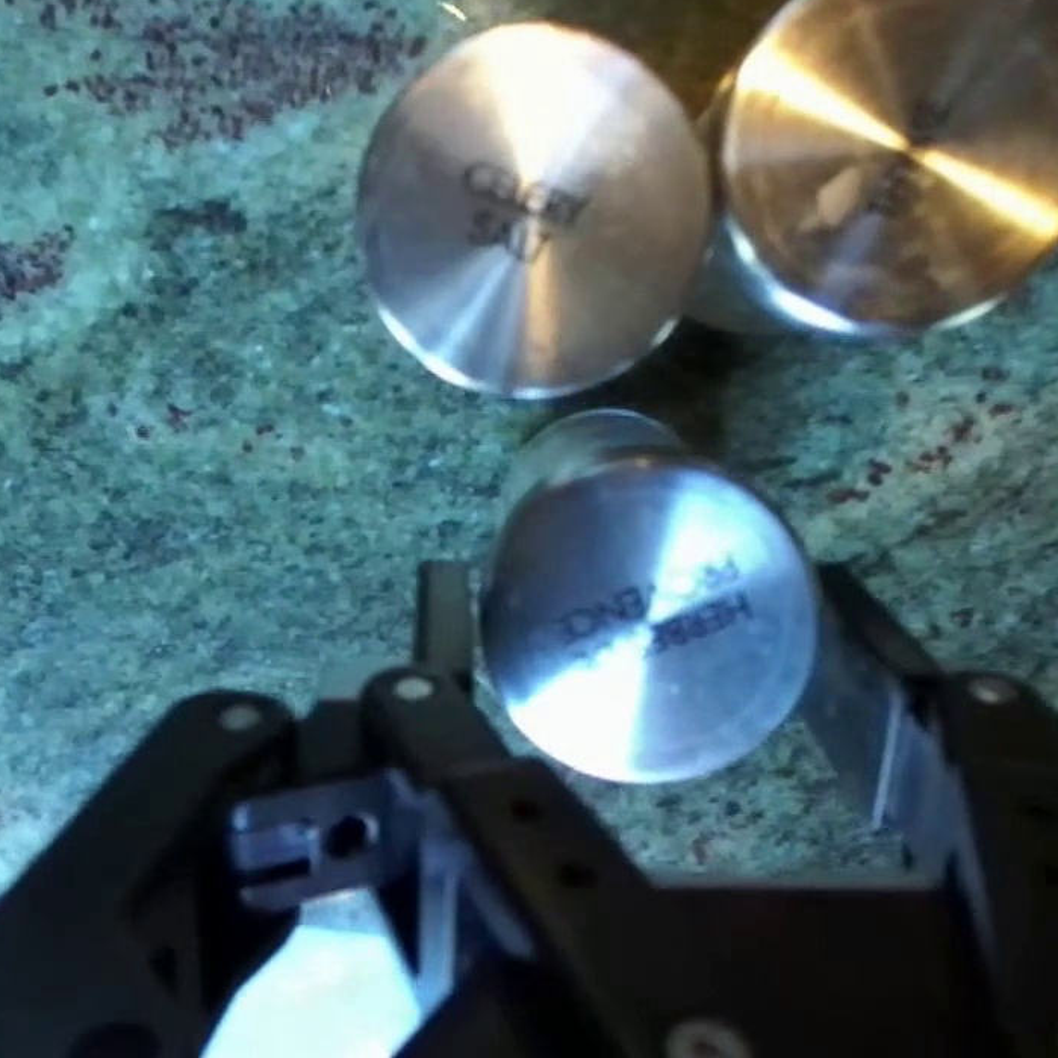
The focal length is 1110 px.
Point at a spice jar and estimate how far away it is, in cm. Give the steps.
Location: (659, 671)
Opposite edges: (489, 563), (818, 646)
Size in the image = sqrt((818 - 489)**2 + (646 - 563)**2) = 339 px
Actual size ~ 4.7 cm
Depth = focal length * actual size / size in the image = 1110 * 4.7 / 339 = 15.4 cm
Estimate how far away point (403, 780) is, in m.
0.11
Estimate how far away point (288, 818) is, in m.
0.11
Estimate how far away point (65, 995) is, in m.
0.08
